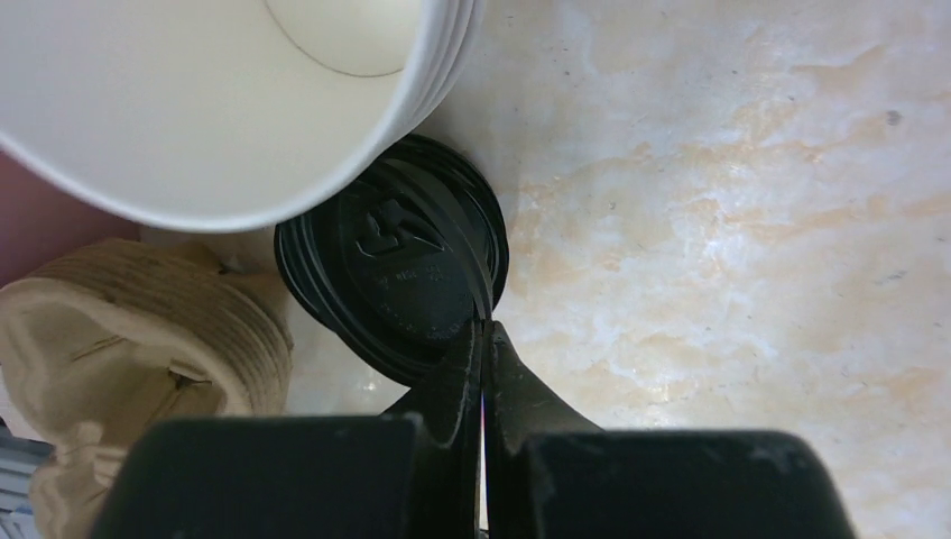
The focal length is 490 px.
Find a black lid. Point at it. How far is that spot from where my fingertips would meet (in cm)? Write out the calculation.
Where the fingertips would meet: at (483, 332), depth ≈ 14.9 cm
Black lid: at (394, 253), depth ≈ 19.3 cm
Forward = object depth − fingertip depth = 19.3 − 14.9 = 4.4 cm
Right of the fingertips ≈ -3.5 cm
Down from the fingertips ≈ -2.6 cm
Distance = √(forward² + right² + down²) = √(4.4² + (-3.5)² + (-2.6)²) = 6.2 cm
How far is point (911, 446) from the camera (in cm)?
24.2
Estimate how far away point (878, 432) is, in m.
0.241
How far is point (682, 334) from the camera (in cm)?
23.1
